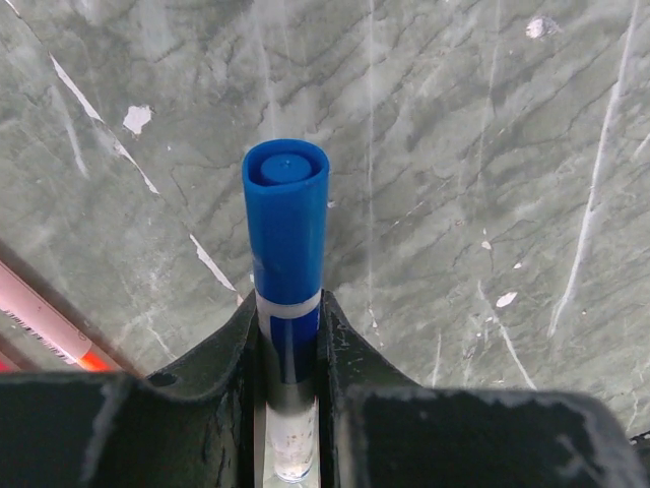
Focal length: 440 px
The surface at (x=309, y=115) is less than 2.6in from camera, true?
no
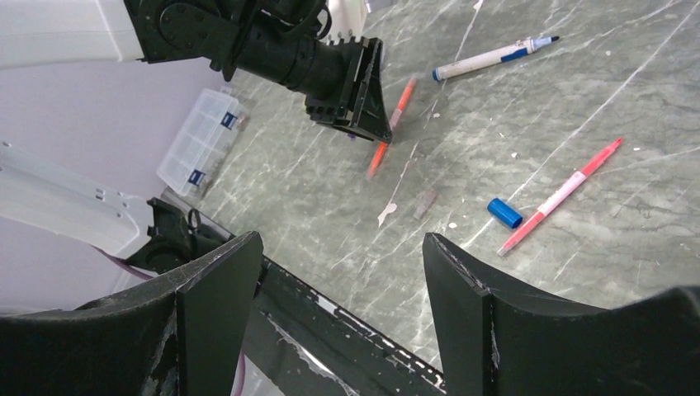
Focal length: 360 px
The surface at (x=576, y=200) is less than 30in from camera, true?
yes
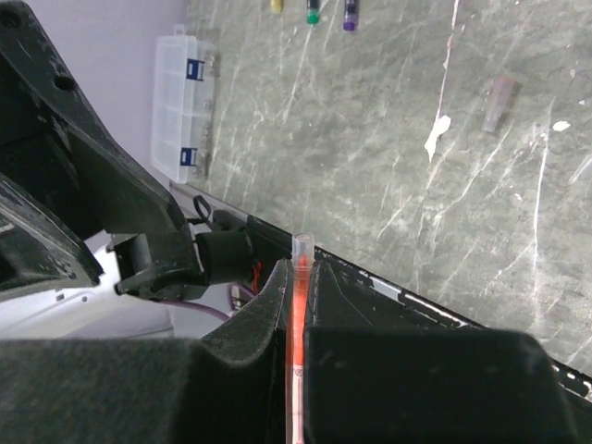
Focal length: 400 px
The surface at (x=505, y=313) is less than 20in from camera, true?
yes
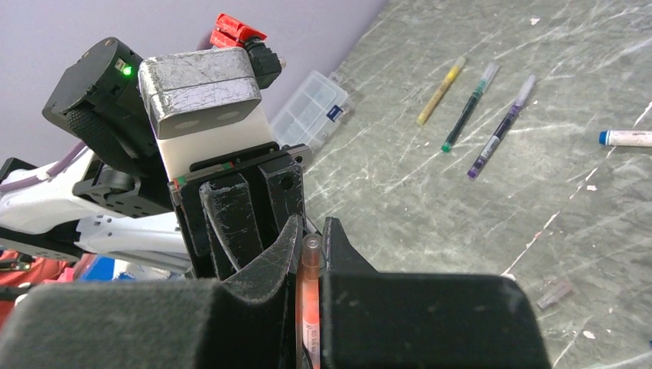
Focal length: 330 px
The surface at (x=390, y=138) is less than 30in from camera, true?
yes
